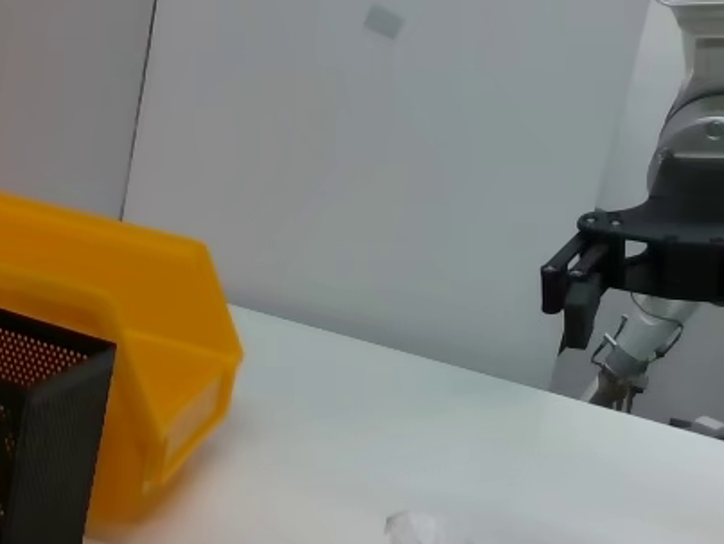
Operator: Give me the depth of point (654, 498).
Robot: Maybe 0.716 m.
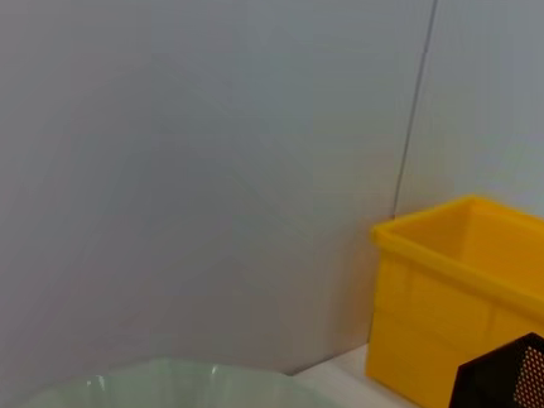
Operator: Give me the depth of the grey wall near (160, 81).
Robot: Maybe 0.386 m.
